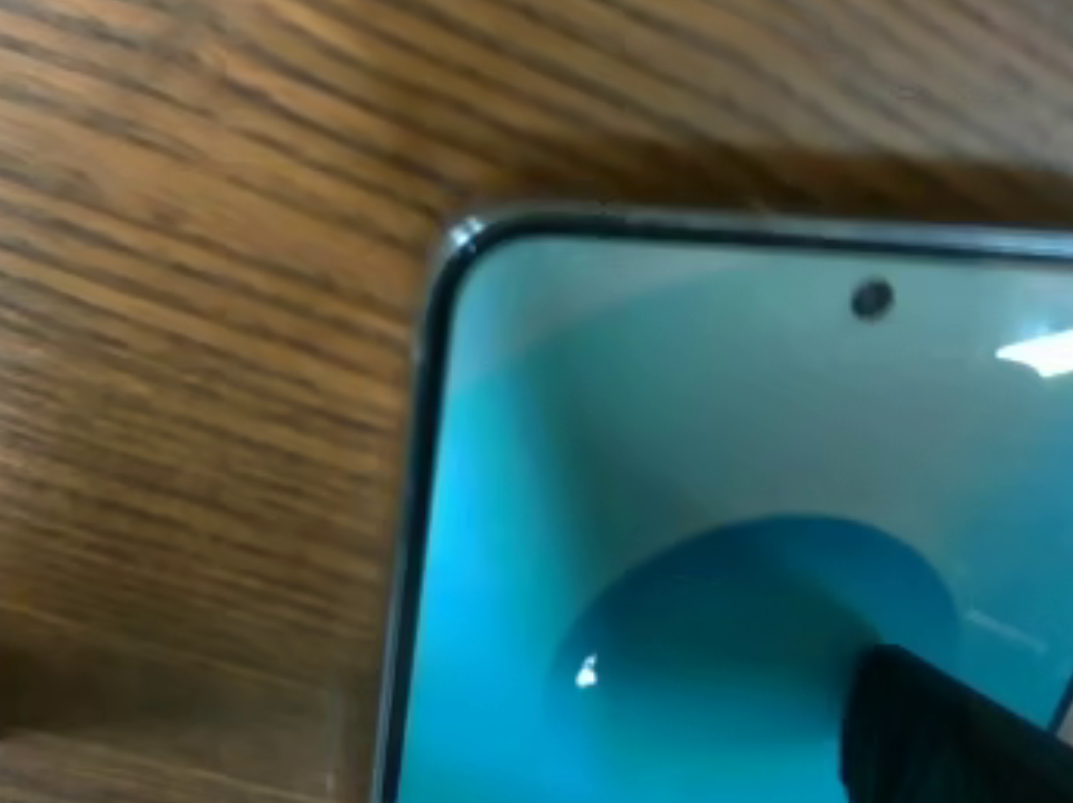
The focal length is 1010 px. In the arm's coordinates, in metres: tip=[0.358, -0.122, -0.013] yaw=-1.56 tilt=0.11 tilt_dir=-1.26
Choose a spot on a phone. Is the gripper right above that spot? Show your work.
Phone: pixel (803, 440)
Spot straight below the gripper: (418, 693)
Error right in the image ≈ 0.032 m
Error up in the image ≈ 0.027 m
Image right, in the arm's axes = (cos(yaw), sin(yaw)) = (cos(-1.56), sin(-1.56)) = (0.011, -1.000)
Image up, in the arm's axes = (-sin(yaw), cos(yaw)) = (1.000, 0.011)
Move = error right · image right + error up · image up = 0.032 · (0.011, -1.000) + 0.027 · (1.000, 0.011) = (0.027, -0.032) m
New position = tip + move = (0.358, -0.122) + (0.027, -0.032) = (0.385, -0.154) m
Length of the move = √(0.027² + (-0.032)²) = 0.042 m
Lined up (within 0.02 m)? 0.042 ≥ 0.02, so no
